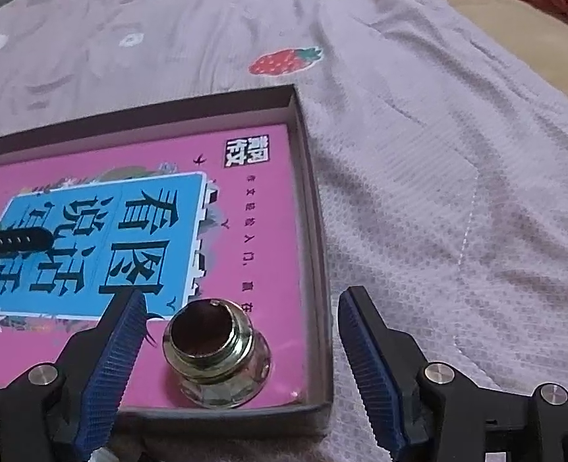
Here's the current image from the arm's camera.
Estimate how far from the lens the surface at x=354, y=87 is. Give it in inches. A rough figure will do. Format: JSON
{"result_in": 13}
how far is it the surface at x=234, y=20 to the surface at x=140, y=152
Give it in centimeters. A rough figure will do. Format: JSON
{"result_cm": 27}
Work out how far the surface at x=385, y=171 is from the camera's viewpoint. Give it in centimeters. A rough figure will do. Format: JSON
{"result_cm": 25}
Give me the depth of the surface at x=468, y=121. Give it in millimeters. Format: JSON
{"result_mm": 281}
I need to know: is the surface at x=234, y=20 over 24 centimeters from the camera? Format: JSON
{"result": true}
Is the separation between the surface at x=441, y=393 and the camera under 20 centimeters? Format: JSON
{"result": true}
